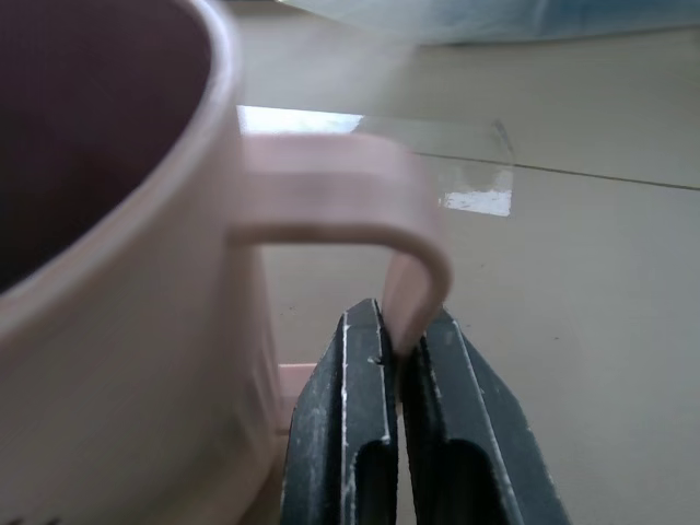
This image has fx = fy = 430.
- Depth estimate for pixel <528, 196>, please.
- 173 mm
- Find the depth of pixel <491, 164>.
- 187 mm
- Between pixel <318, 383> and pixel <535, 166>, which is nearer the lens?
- pixel <318, 383>
